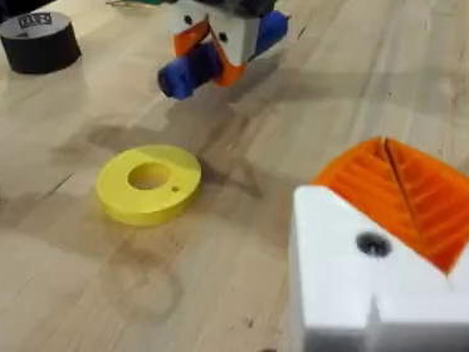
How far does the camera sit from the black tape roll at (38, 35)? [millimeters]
562 mm
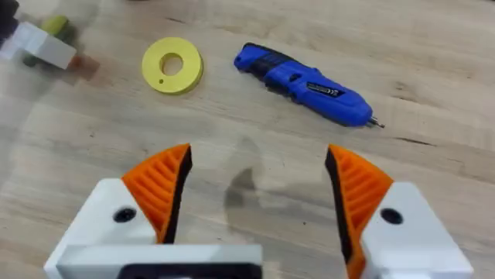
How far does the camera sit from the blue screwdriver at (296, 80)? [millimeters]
390 mm
